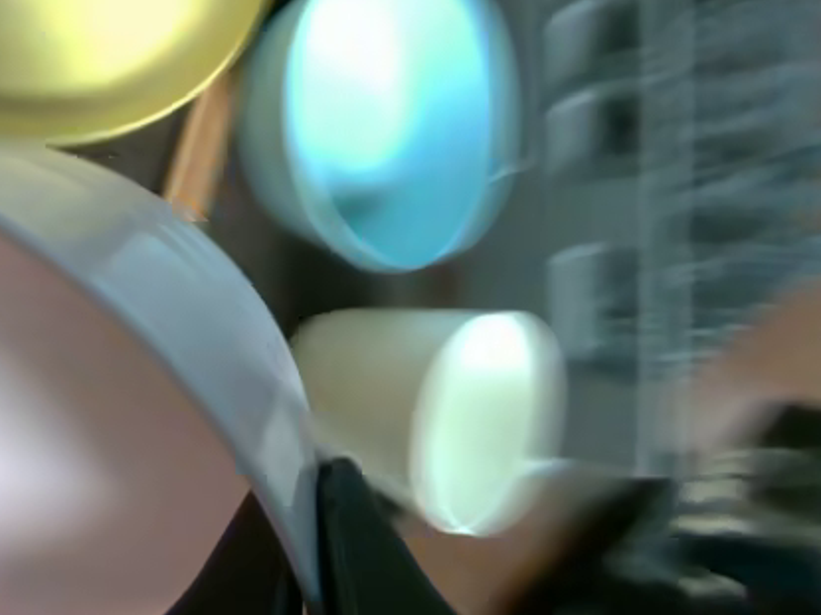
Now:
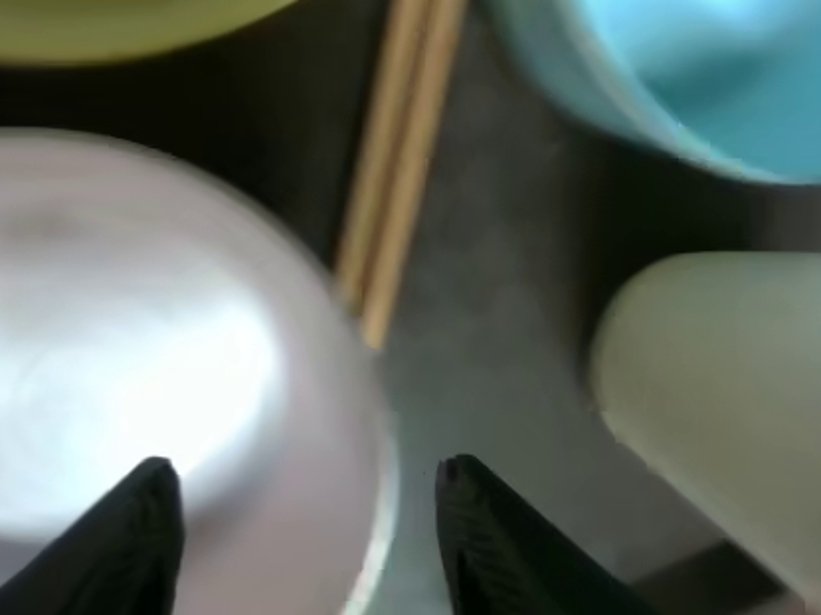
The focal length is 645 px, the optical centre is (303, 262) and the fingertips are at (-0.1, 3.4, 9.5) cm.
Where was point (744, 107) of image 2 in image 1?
[380, 224]
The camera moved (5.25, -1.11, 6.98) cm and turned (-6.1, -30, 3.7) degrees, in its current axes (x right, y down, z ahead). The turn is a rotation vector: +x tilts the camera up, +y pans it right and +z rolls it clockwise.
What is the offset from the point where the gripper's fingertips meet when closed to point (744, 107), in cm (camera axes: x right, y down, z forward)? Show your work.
Match in image 1: (380, 224)
Lens distortion: too large to triangulate
Depth by eye ~ 14.9 cm
Right of the camera = (x - centre x) * depth / focal length = (744 - 303) * 14.9 / 645 = 10.2 cm
Down from the camera = (y - centre y) * depth / focal length = (107 - 262) * 14.9 / 645 = -3.6 cm
Offset = (right, down, depth) - fingertips = (10.2, -3.6, 14.9) - (-0.1, 3.4, 9.5) = (10.3, -7.0, 5.4) cm
Between the fingers? no
